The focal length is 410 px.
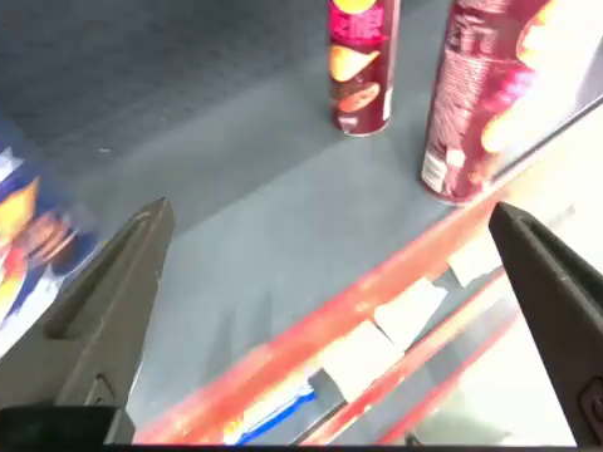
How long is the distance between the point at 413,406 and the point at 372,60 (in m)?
0.91

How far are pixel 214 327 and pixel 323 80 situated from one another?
1.115ft

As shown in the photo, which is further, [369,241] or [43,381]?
[369,241]

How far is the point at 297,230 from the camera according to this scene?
37.9 centimetres

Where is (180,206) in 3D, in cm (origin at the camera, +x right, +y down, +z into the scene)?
(-12.3, -1.9, 41.5)

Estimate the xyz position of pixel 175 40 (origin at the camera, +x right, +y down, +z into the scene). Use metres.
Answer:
(-0.136, -0.199, 0.443)

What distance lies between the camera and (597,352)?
0.08 metres

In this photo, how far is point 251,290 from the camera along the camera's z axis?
1.132 ft

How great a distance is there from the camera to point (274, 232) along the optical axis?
0.38m

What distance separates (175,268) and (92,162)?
0.628ft

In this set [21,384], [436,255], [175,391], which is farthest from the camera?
[436,255]

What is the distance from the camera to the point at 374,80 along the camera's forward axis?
0.40 metres

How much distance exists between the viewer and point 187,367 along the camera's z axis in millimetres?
309

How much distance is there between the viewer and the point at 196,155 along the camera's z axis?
0.46 metres

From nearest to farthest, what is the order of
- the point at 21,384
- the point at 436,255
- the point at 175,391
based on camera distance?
the point at 21,384 < the point at 175,391 < the point at 436,255

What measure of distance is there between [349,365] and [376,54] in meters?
0.51

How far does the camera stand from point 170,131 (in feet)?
1.62

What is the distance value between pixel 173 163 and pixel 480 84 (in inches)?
12.53

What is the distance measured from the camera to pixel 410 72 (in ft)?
1.67

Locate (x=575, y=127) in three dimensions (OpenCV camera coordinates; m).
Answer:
(0.286, -0.103, 0.425)

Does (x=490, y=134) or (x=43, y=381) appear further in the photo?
(x=490, y=134)

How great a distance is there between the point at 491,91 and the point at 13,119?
432 mm

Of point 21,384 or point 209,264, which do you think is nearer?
point 21,384
